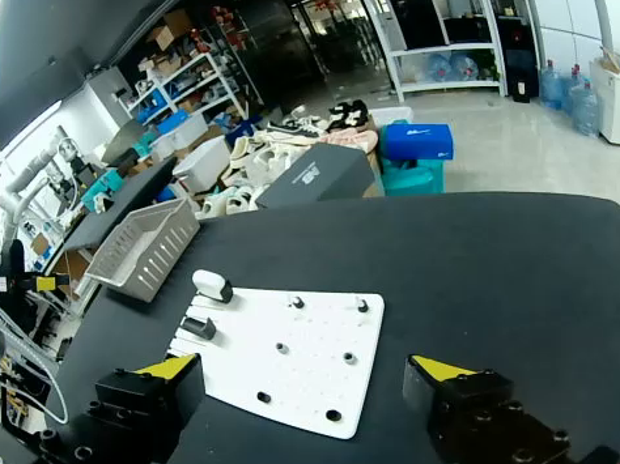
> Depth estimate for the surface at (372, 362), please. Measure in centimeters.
Roughly 24.3cm.
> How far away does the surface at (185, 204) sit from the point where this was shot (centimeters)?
Roughly 55.7cm.
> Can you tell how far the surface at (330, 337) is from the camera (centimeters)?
Roughly 27.9cm.
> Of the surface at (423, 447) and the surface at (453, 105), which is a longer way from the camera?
The surface at (453, 105).
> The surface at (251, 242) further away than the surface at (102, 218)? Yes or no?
No.
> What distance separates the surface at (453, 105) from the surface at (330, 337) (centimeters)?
Roughly 280.8cm.
